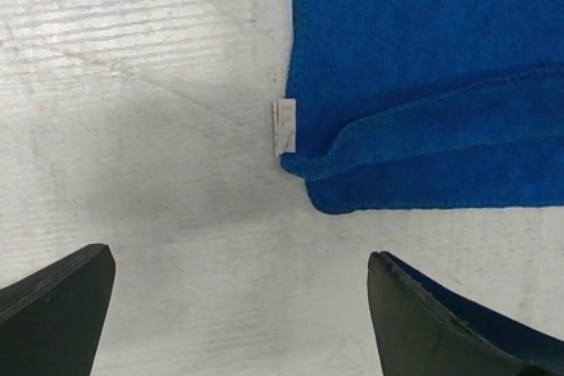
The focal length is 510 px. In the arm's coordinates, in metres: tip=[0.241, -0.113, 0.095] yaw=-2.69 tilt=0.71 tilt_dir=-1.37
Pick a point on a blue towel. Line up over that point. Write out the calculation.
Blue towel: pixel (481, 49)
Going straight down, the gripper lands at: (208, 205)
Gap right in the image ~ 0.128 m
Gap up in the image ~ 0.070 m
Image right, in the arm's axes = (cos(yaw), sin(yaw)) = (cos(-2.69), sin(-2.69)) = (-0.900, -0.436)
Image up, in the arm's axes = (-sin(yaw), cos(yaw)) = (0.436, -0.900)
Move = gap right * image right + gap up * image up = 0.128 * (-0.900, -0.436) + 0.070 * (0.436, -0.900) = (-0.085, -0.119) m
Goal = tip + move = (0.241, -0.113) + (-0.085, -0.119) = (0.156, -0.232) m
Distance to move = sqrt((-0.085)**2 + (-0.119)**2) = 0.146 m
Lined up already (within 0.02 m)? 0.146 >= 0.02, so no
